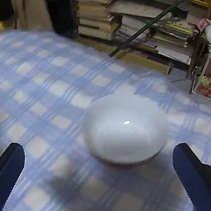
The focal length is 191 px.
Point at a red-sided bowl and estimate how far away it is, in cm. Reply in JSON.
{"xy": [125, 130], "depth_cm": 27.7}
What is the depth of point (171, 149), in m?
0.250
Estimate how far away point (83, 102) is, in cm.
30.6
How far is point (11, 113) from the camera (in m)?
0.296
